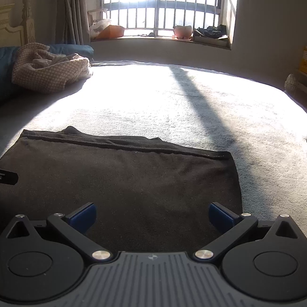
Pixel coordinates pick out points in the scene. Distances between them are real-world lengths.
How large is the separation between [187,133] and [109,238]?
256 millimetres

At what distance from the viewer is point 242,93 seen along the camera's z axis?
614 mm

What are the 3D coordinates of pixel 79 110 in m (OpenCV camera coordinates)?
(-0.200, -0.118, 0.442)

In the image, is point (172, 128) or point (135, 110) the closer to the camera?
point (172, 128)

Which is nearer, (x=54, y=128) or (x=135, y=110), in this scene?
(x=54, y=128)

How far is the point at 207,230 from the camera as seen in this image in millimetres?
199

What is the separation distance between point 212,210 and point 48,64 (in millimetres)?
776

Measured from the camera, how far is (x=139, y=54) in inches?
60.36

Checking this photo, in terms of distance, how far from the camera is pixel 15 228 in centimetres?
6.2

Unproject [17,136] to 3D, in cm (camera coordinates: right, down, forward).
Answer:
(-34.8, -4.8, 35.3)

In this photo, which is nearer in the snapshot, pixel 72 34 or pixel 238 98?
pixel 238 98

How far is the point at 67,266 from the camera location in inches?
1.76

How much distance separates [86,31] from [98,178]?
181.4 centimetres

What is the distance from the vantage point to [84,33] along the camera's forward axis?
137.2 cm

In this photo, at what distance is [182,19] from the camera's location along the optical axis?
1752mm

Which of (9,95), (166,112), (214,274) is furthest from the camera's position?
(9,95)

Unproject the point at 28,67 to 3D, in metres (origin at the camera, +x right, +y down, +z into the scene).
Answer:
(-0.489, -0.346, 0.504)

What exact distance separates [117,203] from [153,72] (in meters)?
0.689

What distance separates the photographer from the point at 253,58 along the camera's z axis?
126.2 cm

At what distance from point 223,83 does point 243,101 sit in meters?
0.197

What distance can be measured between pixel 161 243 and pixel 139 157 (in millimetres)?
153

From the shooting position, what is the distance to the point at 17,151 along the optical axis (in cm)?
29.6

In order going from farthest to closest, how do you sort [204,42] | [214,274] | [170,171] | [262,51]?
[204,42] > [262,51] > [170,171] > [214,274]
